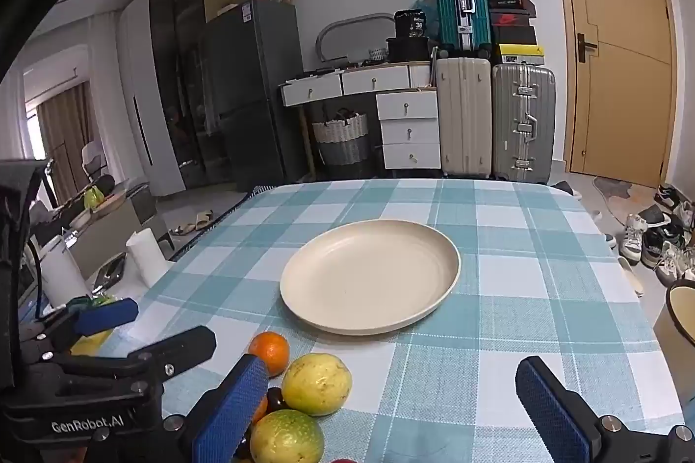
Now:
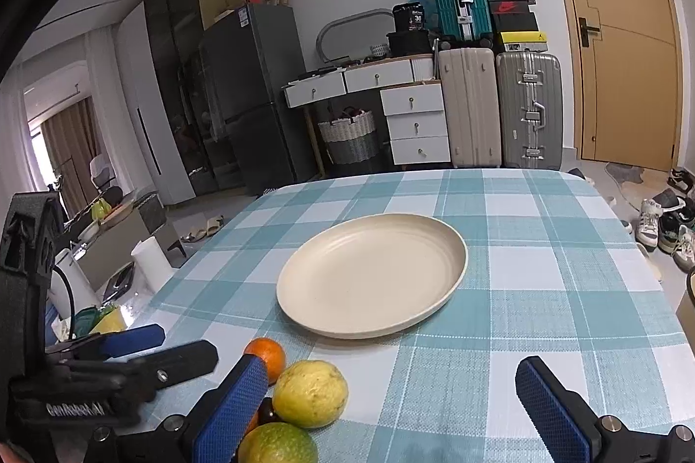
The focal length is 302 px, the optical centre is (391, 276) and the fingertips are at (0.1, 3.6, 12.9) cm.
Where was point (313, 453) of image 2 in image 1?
[321, 438]
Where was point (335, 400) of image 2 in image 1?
[342, 390]
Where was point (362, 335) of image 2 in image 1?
[362, 332]
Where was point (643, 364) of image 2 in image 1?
[618, 367]
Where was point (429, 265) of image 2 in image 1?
[424, 270]
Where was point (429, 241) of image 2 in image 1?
[424, 247]
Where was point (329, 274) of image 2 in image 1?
[329, 274]
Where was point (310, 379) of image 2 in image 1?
[319, 370]
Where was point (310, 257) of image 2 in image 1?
[312, 257]
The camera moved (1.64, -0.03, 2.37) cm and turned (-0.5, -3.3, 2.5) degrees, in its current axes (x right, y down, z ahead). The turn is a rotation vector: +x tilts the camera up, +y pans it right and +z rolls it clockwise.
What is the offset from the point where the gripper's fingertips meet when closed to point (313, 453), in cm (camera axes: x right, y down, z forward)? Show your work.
In image 1: (321, 438)
Lens distortion: too large to triangulate
Estimated depth ≈ 16.1 cm
Right of the camera ≈ -4.9 cm
Down from the camera ≈ 11.1 cm
Offset = (right, down, depth) − fingertips = (-4.9, 11.1, 16.1) − (0.1, 3.6, 12.9) = (-5.0, 7.5, 3.2) cm
If I closed now, would that point be between the fingertips? no
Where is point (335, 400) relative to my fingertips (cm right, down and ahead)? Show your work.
In image 1: (342, 390)
Lens distortion: small
With the camera's turn undone = (342, 390) rotated by (0.5, 3.3, -2.5) degrees = (365, 388)
Parallax in x = 365 − 335 = 30 px
Pixels from centre = 365 − 391 = -26 px
Depth = (focal length × move right − pixels from centre × move ahead) / parallax = (302 × 1.64 − (-26) × 2.37) / 30 = (495.28 − (-61.62)) / 30 = 556.9 / 30 = 18.6 cm
Right of the camera ≈ -3.7 cm
Down from the camera ≈ 8.3 cm
Offset = (right, down, depth) − fingertips = (-3.7, 8.3, 18.6) − (0.1, 3.6, 12.9) = (-3.8, 4.7, 5.7) cm
If I closed now, would that point be between the fingertips? no
